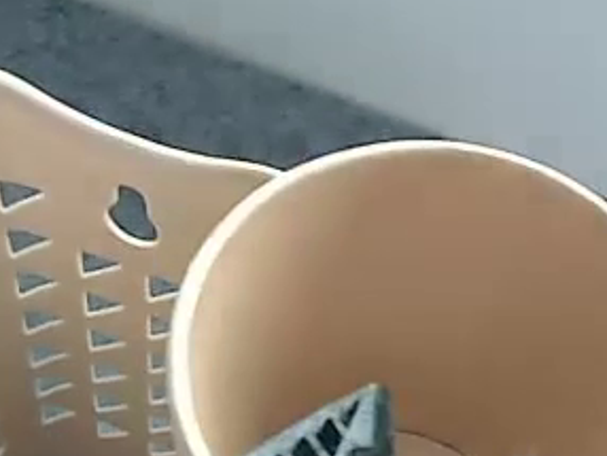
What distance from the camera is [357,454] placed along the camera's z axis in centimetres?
11.7

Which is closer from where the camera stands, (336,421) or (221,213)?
(336,421)

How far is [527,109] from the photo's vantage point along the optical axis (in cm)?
39.4

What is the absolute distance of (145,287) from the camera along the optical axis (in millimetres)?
216

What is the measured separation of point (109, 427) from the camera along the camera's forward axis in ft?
0.863

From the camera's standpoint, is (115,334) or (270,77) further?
(270,77)

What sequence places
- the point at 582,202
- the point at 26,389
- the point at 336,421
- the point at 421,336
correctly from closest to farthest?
the point at 336,421 → the point at 582,202 → the point at 421,336 → the point at 26,389

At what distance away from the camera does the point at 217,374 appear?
0.483 feet

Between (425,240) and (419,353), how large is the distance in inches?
1.03

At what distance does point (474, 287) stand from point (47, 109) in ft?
0.277

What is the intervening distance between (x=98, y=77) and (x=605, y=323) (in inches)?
11.97

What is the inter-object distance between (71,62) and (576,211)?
30.8cm

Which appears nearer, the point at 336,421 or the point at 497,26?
the point at 336,421

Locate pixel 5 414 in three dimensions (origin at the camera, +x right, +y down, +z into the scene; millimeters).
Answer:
(-76, 48, 261)

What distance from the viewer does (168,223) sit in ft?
0.642

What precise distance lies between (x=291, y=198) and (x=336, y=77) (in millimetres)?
284

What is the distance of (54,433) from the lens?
0.267 metres

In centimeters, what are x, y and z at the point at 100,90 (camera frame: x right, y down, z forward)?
(-8.1, -5.6, 40.8)

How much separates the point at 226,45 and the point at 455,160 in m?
0.296

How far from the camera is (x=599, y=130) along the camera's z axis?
386mm

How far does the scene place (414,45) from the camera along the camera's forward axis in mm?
395

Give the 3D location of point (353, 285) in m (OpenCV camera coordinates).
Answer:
(0.009, 0.010, 0.169)

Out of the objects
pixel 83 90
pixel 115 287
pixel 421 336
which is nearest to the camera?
pixel 421 336
